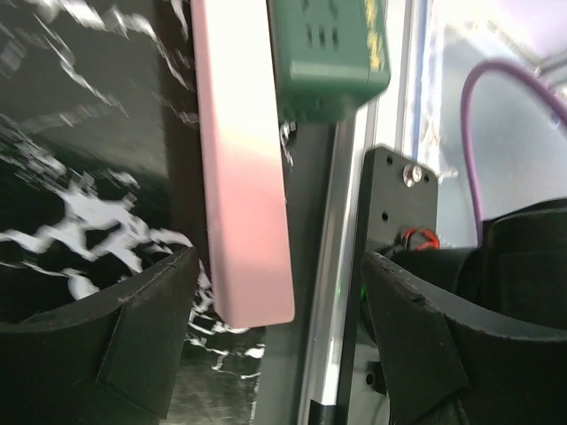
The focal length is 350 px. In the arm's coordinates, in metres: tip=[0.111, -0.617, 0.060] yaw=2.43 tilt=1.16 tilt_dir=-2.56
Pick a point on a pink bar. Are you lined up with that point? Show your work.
Pink bar: pixel (249, 243)
Going straight down, the gripper lands at: (280, 260)
Offset right in the picture ≈ -0.017 m
Offset up in the picture ≈ 0.006 m
Picture right, in the arm's axes = (cos(yaw), sin(yaw)) = (cos(2.43), sin(2.43)) = (-0.757, 0.653)
Picture up, in the arm's axes = (-sin(yaw), cos(yaw)) = (-0.653, -0.757)
Move = offset right · picture right + offset up · picture up = -0.017 · (-0.757, 0.653) + 0.006 · (-0.653, -0.757) = (0.009, -0.016) m
New position = tip + move = (0.111, -0.617) + (0.009, -0.016) = (0.120, -0.633) m
Distance to move = √(0.009² + (-0.016)²) = 0.018 m
Lined up (within 0.02 m)? 0.018 < 0.02, so yes
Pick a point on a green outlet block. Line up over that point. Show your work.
Green outlet block: pixel (331, 64)
Going straight down, the gripper lands at: (280, 260)
Offset right in the picture ≈ 0.010 m
Offset up in the picture ≈ 0.085 m
Picture right, in the arm's axes = (cos(yaw), sin(yaw)) = (cos(2.43), sin(2.43)) = (-0.757, 0.653)
Picture up, in the arm's axes = (-sin(yaw), cos(yaw)) = (-0.653, -0.757)
Move = offset right · picture right + offset up · picture up = 0.010 · (-0.757, 0.653) + 0.085 · (-0.653, -0.757) = (-0.063, -0.058) m
New position = tip + move = (0.111, -0.617) + (-0.063, -0.058) = (0.048, -0.675) m
Distance to move = √((-0.063)² + (-0.058)²) = 0.086 m
Lined up before the move (within 0.02 m)? 0.086 ≥ 0.02, so no
